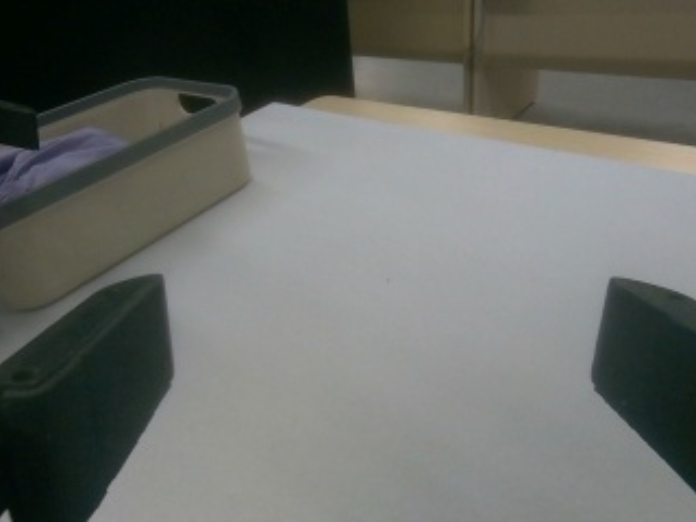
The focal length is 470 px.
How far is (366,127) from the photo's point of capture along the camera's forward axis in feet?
1.814

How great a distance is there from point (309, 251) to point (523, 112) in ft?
6.861

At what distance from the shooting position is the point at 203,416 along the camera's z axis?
0.260m

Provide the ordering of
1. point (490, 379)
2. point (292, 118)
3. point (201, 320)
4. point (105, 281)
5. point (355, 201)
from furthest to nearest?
point (292, 118), point (355, 201), point (105, 281), point (201, 320), point (490, 379)

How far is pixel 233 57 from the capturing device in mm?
1192

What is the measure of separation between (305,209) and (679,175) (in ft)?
1.023

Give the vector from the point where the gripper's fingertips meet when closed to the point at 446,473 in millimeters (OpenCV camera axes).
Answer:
(40, 92, 107)

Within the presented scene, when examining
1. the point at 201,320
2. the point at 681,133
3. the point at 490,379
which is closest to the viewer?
the point at 490,379

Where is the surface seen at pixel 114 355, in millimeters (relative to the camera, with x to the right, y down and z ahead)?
(-35, 14, 69)

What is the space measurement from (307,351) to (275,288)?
70 mm

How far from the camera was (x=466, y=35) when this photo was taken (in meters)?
1.665

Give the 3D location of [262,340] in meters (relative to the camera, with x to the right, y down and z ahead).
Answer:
(-0.055, 0.051, 0.302)

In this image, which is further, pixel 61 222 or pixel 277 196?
pixel 277 196

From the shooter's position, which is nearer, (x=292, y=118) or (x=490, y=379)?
(x=490, y=379)

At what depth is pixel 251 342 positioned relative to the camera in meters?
0.302

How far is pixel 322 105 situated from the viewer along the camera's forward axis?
69.7cm

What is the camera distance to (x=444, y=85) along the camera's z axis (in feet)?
8.393

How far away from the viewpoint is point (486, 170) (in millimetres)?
438

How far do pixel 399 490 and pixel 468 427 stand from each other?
4.8 centimetres

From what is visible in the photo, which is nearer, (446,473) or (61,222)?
(446,473)

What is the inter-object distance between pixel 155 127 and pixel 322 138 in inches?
7.99

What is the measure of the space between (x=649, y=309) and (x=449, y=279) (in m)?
0.248

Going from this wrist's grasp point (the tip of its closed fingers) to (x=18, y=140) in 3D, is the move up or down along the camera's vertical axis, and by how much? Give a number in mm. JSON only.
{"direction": "up", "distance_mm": 79}

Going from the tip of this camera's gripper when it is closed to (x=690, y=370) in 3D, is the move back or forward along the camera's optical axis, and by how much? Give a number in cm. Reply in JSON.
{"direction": "back", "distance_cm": 4.0}

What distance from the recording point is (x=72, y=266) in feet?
1.184

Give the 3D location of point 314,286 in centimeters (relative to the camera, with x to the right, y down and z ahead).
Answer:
(-2.4, 1.8, 33.9)

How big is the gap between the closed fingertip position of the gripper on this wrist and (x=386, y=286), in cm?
21.7
